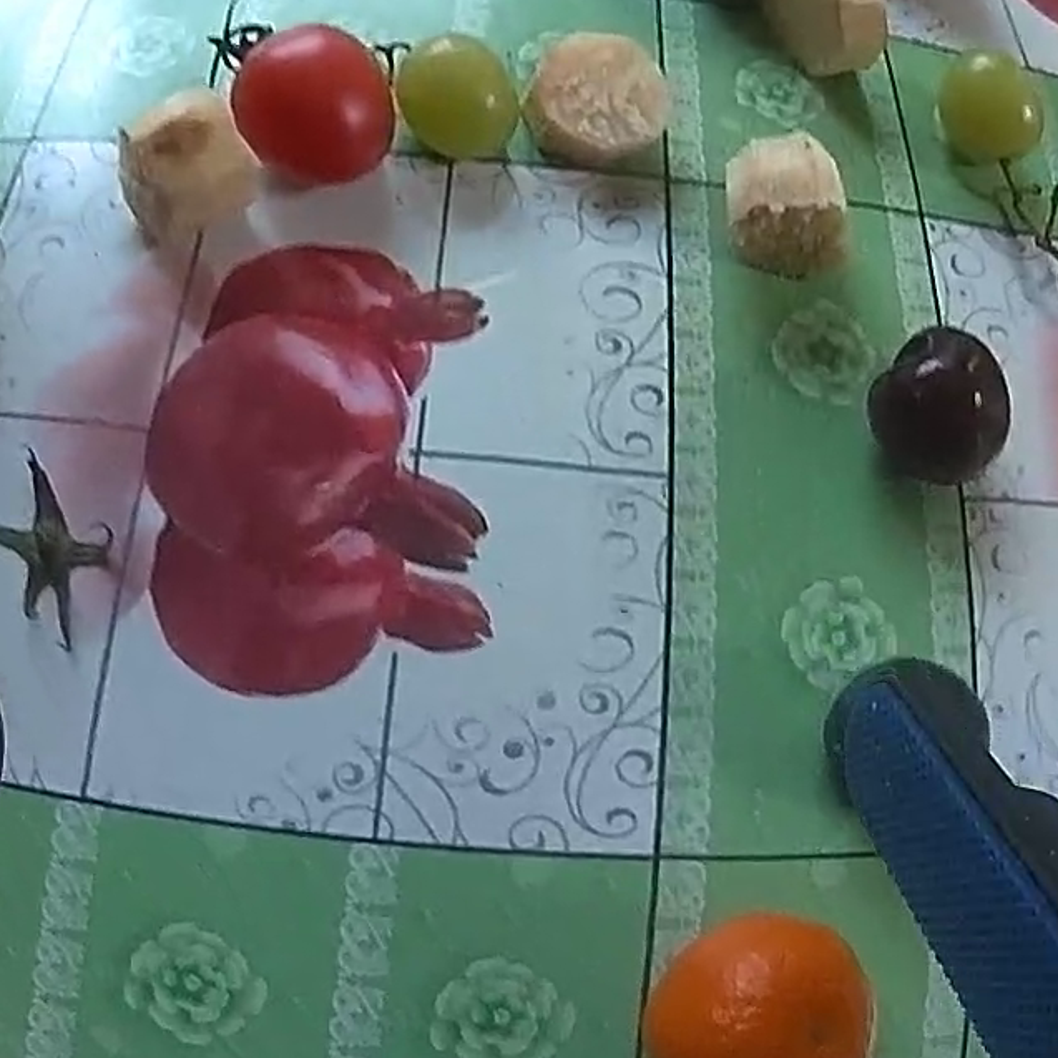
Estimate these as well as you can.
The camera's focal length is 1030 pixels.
<question>Is it true that the dark cherry located at (939, 401) is anywhere but the left half of the image?</question>
<answer>yes</answer>
<question>To find the dark cherry located at (939, 401) in the image after spotting the red tomato located at (313, 98), should I look left or right?</question>
<answer>right</answer>
<question>To push the red tomato located at (313, 98) off the nearer of the photo's left and right edges, which side of it do I poke, left or right?</question>
<answer>right</answer>
